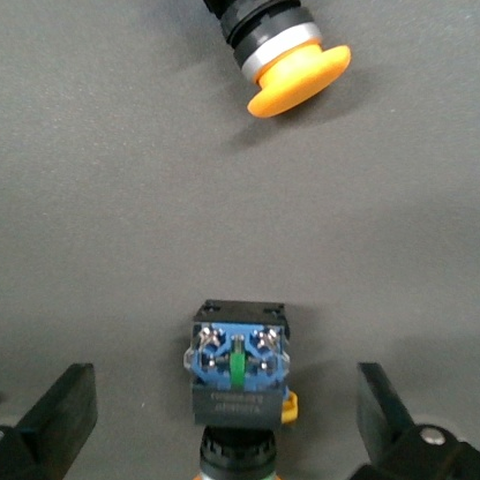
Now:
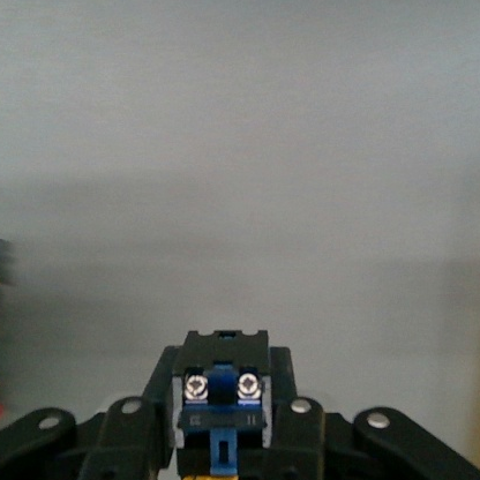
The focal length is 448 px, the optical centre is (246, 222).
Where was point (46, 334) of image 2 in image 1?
[48, 273]
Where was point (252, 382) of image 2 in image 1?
moved
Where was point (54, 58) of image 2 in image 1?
out of view
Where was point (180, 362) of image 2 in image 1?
on the gripper
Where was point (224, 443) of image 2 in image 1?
moved
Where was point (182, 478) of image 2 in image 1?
moved
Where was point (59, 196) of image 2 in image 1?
out of view
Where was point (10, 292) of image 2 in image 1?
out of view
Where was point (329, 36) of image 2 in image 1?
out of view
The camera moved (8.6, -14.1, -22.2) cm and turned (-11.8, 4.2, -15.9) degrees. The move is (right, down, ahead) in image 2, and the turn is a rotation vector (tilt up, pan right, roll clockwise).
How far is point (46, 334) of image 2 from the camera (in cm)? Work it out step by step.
Same point in image 1: (48, 273)
Lens distortion: small
Corrected for the turn = (48, 273) rotated by (11.8, -4.2, 15.9) degrees = (12, 118)
Parallax in y = 118 − 334 = -216 px
Pixels from centre = 118 − 222 = -104 px
Depth = (focal length × move down − pixels from centre × move ahead) / parallax = (448 × (-14.1) − (-104) × (-22.2)) / (-216) = (-6316.8 − 2308.8) / (-216) = -8625.6 / (-216) = 39.9 cm
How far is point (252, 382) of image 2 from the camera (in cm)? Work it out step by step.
Same point in image 1: it moved, so can't triangulate
Depth by eye ≈ 12.4 cm
